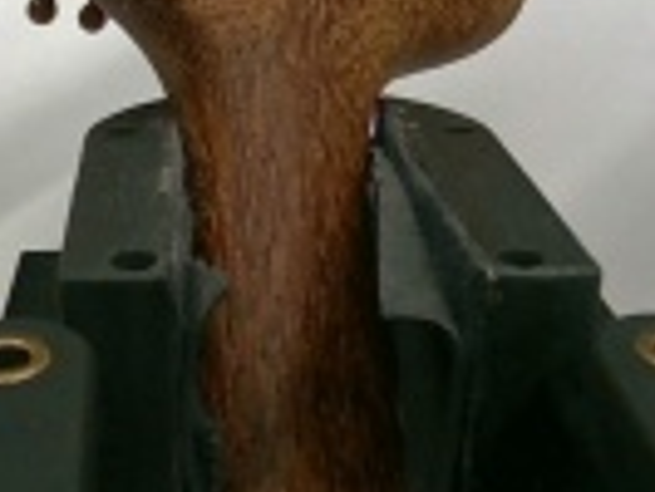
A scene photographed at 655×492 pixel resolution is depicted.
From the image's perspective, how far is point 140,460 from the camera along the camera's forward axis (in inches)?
3.10

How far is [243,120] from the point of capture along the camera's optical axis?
0.305 feet

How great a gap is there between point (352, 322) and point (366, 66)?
2.3cm

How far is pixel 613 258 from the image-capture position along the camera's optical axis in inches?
11.99

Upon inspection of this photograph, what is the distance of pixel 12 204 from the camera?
29.7 cm

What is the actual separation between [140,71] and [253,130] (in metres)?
0.271

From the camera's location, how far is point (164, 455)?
0.079 m

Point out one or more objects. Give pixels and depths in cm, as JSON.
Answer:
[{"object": "handle", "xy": [283, 386], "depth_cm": 8.9}]

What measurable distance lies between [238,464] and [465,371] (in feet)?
0.067

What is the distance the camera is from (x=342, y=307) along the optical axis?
9.3 centimetres

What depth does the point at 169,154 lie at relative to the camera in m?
0.094

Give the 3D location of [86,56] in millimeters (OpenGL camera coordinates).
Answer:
(-83, 65, -357)

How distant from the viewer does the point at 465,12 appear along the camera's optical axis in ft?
0.332

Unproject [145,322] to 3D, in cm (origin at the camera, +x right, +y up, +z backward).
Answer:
(-1.3, -0.6, -7.7)
